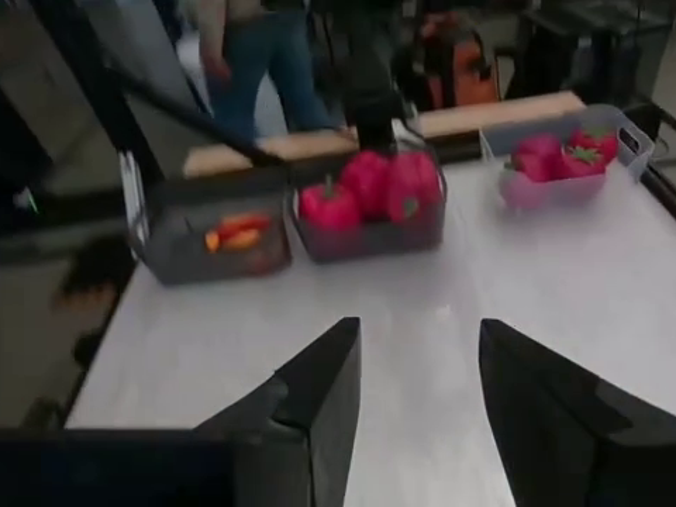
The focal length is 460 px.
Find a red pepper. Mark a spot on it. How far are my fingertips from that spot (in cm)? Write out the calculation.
Where the fingertips would meet: pixel (424, 333), depth: about 10.9 cm
Red pepper: pixel (327, 206), depth: about 55.2 cm
Forward = object depth - fingertip depth = 55.2 - 10.9 = 44.3 cm
Right of the fingertips: about -7.4 cm
Down from the fingertips: about -7.8 cm
Straight-line distance = sqrt(forward^2 + right^2 + down^2) = sqrt(44.3^2 + (-7.4)^2 + (-7.8)^2) = 45.6 cm
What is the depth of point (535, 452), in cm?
7.6
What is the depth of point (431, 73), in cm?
206.1
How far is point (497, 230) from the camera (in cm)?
60.3
